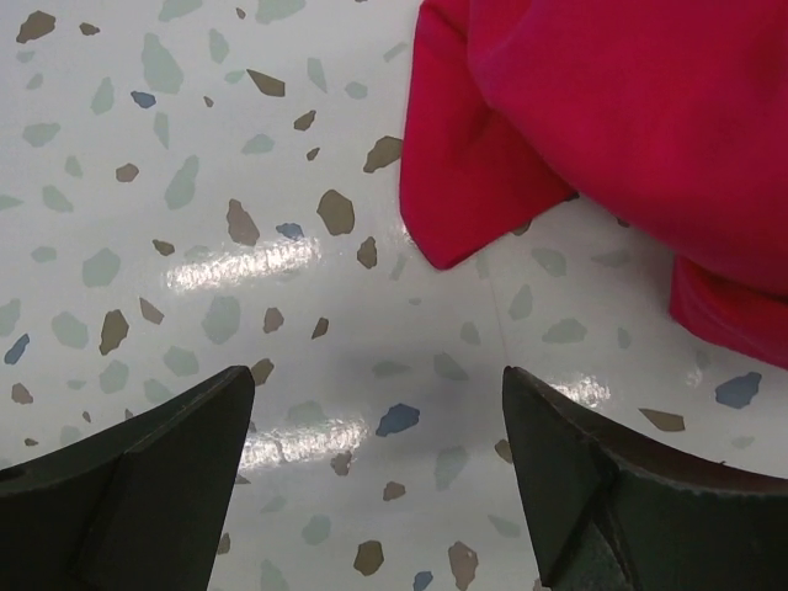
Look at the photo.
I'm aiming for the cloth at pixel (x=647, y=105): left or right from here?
right
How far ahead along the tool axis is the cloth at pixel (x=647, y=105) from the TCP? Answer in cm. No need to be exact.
approx. 4 cm
